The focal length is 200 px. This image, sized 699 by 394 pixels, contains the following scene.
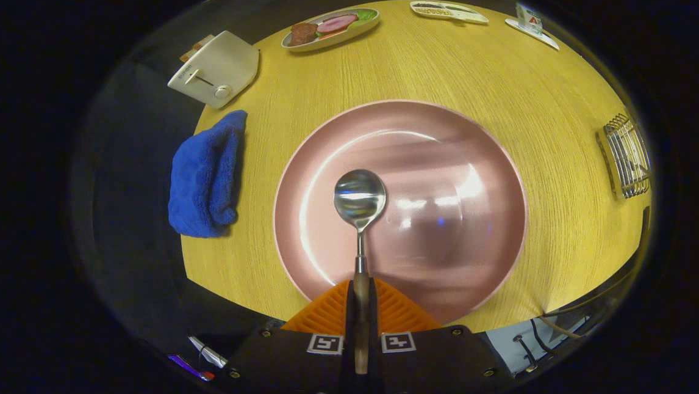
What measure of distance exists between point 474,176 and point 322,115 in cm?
17.1

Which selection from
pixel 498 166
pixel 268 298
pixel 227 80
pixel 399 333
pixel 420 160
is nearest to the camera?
pixel 399 333

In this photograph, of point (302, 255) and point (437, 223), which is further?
point (302, 255)

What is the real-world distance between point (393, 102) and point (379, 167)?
64mm

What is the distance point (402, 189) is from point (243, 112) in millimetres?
274

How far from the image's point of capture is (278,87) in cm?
25.5

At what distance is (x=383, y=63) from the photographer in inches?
7.74

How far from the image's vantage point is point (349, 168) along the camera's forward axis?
0.573 ft

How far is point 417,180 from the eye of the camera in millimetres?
153

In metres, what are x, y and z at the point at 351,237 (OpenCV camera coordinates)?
(0.002, 0.039, 0.165)

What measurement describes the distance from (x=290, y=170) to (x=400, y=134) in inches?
4.02

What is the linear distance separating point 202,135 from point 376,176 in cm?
22.7

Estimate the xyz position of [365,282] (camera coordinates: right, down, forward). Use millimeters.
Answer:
(10, 67, 126)

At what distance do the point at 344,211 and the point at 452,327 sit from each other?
0.12 meters

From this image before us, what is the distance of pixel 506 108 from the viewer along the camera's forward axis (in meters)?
0.13

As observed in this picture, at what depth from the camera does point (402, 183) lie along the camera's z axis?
0.516 ft

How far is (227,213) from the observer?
21.4cm

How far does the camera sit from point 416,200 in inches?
5.96

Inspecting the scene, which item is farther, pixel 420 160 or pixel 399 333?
pixel 420 160

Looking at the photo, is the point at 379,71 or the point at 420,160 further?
the point at 379,71

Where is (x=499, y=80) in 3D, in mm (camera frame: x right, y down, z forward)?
(166, -156, 140)

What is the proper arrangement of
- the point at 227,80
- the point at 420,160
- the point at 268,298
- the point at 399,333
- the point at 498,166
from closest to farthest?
the point at 399,333 < the point at 498,166 < the point at 420,160 < the point at 268,298 < the point at 227,80

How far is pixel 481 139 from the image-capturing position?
11.9cm
